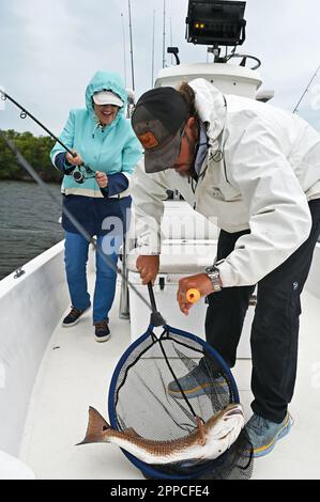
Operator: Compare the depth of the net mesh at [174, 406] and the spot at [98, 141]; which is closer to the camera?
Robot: the net mesh at [174, 406]
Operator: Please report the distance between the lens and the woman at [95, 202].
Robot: 3342 millimetres
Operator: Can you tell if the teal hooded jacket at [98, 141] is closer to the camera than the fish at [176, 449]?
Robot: no
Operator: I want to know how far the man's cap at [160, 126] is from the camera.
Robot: 2129 millimetres
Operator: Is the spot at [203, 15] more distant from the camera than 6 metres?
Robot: no
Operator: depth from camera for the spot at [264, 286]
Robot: 2388 millimetres
